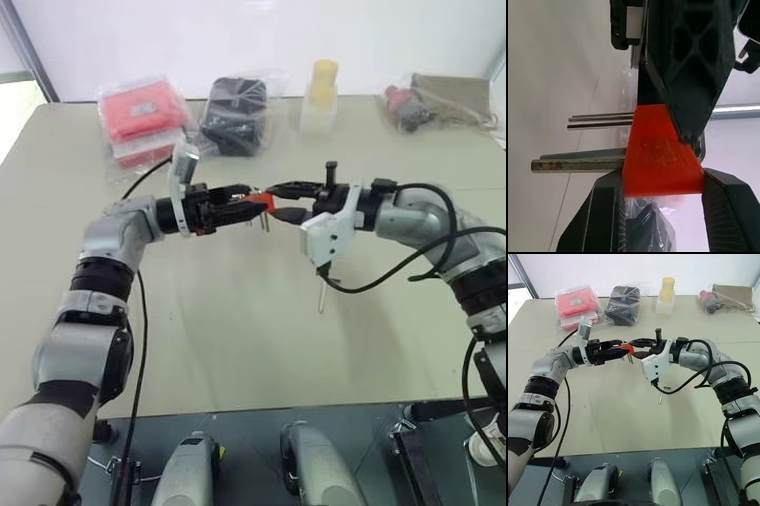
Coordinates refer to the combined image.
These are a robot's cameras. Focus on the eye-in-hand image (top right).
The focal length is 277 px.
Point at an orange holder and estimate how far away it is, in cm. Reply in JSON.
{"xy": [661, 159], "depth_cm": 9.8}
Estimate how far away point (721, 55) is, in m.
0.07
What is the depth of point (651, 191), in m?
0.10
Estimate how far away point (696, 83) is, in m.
0.07
